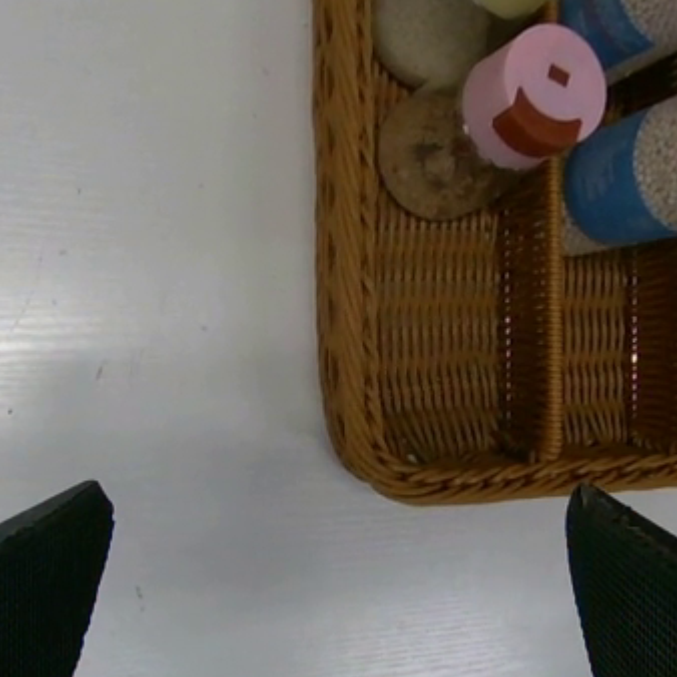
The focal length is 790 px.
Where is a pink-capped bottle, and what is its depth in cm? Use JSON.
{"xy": [425, 143], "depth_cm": 38.1}
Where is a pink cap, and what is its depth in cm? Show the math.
Position in the image: (535, 97)
Opposite edges: (472, 137), (596, 57)
Apparent size = √((596 − 472)² + (137 − 57)²) = 148 px
Real size ≈ 5.6 cm
Depth = focal length × real size ÷ apparent size = 790 × 5.6 ÷ 148 = 29.9 cm
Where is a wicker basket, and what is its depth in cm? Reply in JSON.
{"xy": [495, 367], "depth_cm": 41.8}
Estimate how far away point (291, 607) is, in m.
0.39
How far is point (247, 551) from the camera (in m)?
0.38
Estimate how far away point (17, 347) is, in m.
0.34
